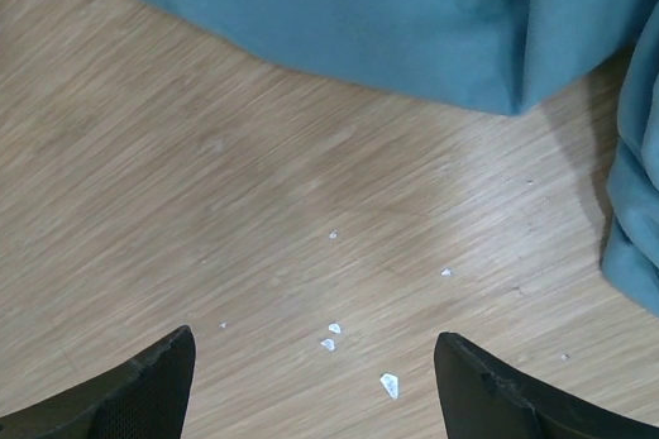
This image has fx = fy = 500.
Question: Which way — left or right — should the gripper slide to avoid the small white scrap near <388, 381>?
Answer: left

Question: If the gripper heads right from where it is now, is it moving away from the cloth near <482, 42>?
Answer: nope

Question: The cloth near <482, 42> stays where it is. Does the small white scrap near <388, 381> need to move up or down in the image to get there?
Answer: up

